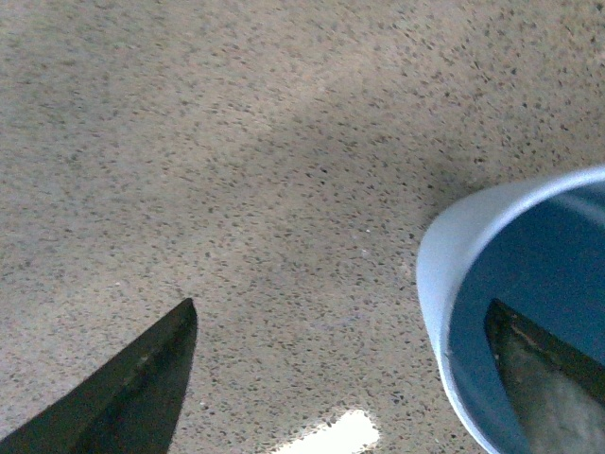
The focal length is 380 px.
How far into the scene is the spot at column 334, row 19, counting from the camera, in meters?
The depth is 0.190 m.

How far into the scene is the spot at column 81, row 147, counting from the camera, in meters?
The depth is 0.221 m.

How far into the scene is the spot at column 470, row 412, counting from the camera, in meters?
The depth is 0.097 m.

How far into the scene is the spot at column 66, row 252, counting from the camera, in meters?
The depth is 0.229 m.

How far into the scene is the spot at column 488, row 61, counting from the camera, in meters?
The depth is 0.179 m.

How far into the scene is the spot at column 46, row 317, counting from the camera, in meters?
The depth is 0.236 m.

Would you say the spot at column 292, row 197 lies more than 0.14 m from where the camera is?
Yes

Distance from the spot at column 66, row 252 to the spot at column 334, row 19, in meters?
Estimated: 0.204 m.

